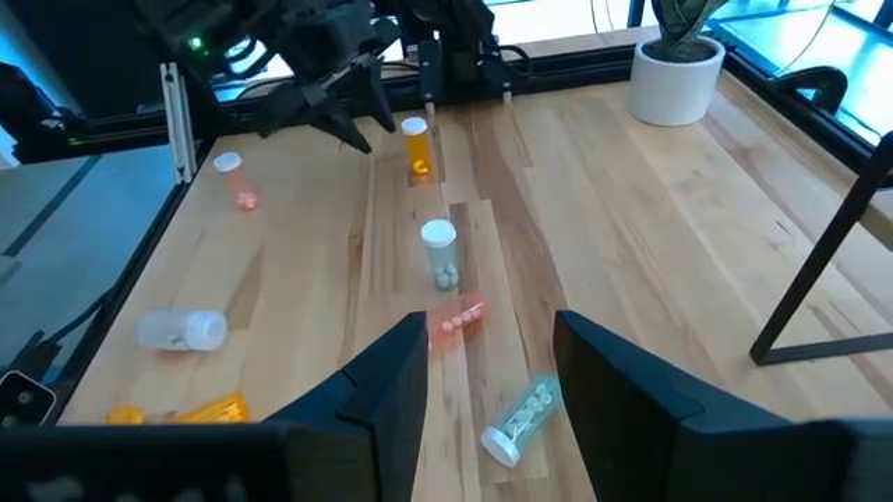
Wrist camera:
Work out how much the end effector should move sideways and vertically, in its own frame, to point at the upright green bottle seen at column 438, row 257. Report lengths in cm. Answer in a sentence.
Move 2.5 centimeters to the left and 7.6 centimeters down.
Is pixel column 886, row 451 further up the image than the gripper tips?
No.
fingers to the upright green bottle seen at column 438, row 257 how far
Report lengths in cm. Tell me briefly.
26.0 centimeters, roughly.
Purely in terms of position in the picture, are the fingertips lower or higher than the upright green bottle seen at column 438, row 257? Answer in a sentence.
The fingertips are lower in the picture.
